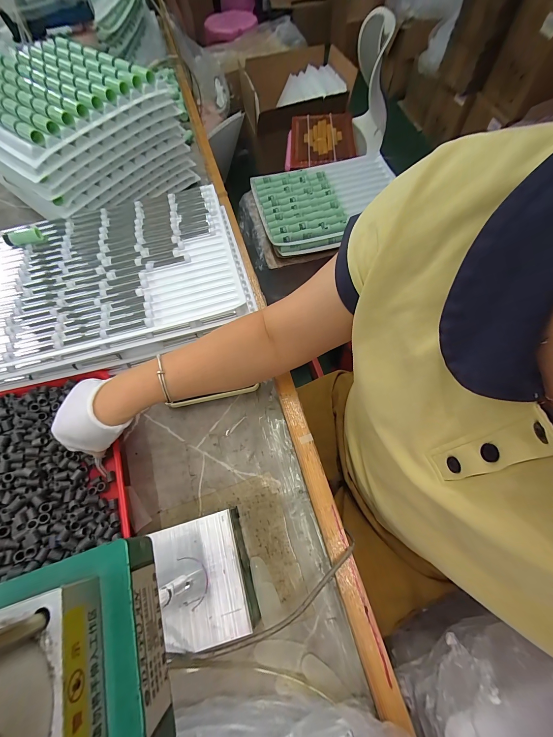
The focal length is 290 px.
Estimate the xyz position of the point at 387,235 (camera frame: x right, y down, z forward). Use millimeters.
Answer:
(82, -98, 214)

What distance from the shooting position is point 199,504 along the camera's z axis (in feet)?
1.308

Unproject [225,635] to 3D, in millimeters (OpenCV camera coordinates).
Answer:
(-53, 277, 298)

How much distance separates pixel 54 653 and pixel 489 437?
258 millimetres

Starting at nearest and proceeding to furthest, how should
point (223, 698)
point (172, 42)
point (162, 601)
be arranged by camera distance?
point (162, 601)
point (223, 698)
point (172, 42)

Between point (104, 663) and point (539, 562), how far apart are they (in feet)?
0.806

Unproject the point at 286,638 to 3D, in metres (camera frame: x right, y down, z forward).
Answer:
(0.012, 0.310, 0.330)

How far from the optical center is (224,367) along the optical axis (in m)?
0.355

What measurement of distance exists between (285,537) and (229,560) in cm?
8.0

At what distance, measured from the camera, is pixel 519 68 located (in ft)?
4.266

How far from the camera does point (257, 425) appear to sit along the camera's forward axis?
1.453ft

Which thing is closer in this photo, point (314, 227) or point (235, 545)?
point (235, 545)

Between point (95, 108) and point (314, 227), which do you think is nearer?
point (95, 108)

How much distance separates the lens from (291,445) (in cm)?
42.6

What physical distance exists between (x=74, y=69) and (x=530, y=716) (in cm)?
113.6

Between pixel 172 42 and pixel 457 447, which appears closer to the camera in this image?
pixel 457 447

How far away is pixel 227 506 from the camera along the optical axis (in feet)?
1.295

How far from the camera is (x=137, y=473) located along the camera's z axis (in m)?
0.422

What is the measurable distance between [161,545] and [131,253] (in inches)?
17.89

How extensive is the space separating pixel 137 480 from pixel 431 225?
0.460 m

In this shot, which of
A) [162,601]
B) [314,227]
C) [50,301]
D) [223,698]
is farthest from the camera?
[314,227]

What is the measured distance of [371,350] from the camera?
0.268 meters

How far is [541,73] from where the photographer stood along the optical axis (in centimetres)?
125.9
